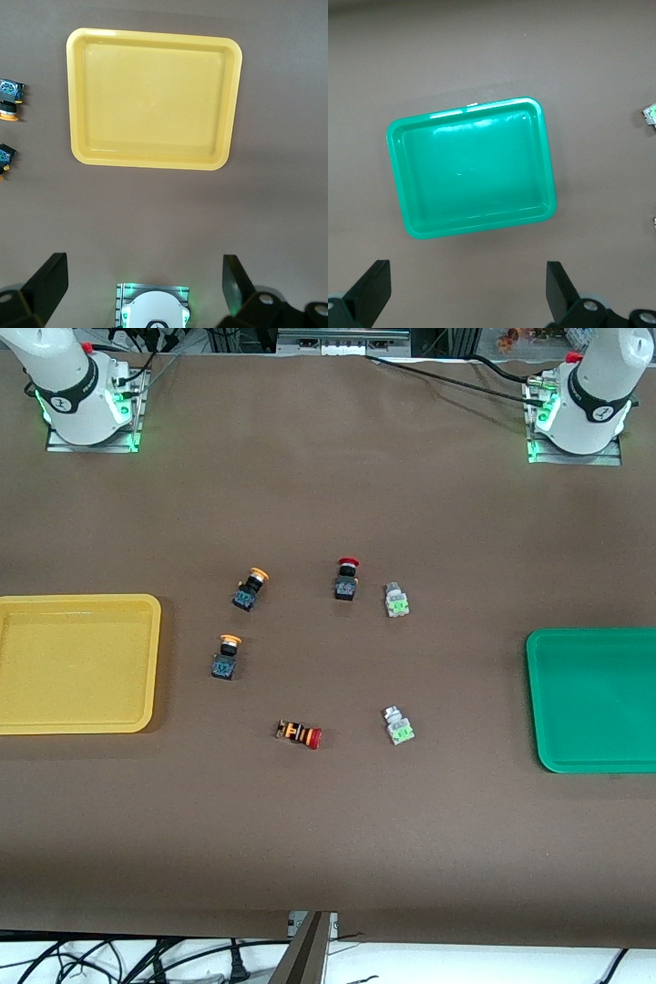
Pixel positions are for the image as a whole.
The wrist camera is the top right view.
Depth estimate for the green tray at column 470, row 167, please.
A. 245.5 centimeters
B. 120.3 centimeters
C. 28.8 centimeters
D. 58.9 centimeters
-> D
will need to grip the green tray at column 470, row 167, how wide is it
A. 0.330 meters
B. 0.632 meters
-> A
